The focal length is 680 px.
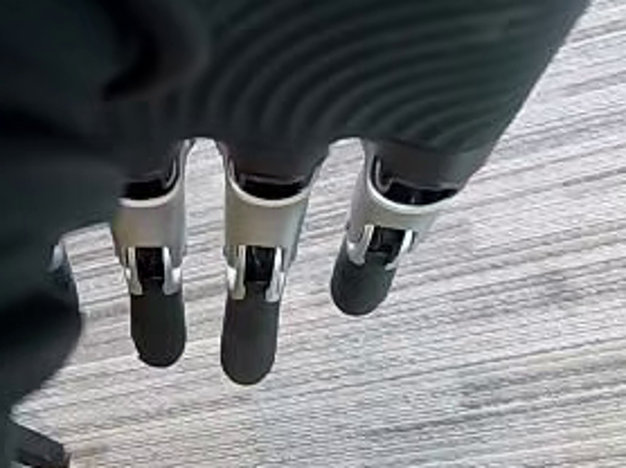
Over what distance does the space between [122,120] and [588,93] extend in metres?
0.645

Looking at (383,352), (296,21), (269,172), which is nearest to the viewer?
(296,21)

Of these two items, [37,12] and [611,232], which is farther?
[611,232]

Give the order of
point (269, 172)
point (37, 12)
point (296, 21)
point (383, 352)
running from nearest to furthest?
point (37, 12) → point (296, 21) → point (269, 172) → point (383, 352)

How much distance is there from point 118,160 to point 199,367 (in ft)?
1.774

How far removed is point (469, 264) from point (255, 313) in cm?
44.7

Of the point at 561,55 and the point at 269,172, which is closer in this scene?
the point at 269,172

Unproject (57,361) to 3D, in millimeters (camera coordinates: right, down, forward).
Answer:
(-23, 11, 59)

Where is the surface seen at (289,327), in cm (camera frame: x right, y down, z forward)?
(-2.0, 8.0, 58.7)

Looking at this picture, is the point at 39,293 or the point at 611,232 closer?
the point at 39,293

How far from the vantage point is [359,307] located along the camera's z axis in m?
0.184

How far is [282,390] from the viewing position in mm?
561

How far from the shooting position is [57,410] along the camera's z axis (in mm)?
581

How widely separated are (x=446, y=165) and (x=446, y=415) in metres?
0.461

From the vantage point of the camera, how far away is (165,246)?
0.135 metres

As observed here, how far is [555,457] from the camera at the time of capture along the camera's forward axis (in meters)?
0.511

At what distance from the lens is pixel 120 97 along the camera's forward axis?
5.8 cm

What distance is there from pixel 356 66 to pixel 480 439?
0.499 meters

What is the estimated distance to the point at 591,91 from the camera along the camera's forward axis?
0.650m

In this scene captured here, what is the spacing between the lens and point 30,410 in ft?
1.920

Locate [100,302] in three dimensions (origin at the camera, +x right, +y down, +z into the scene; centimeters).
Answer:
(-20.2, 6.2, 62.7)

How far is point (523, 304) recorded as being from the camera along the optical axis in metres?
0.570

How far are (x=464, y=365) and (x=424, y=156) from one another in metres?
0.475
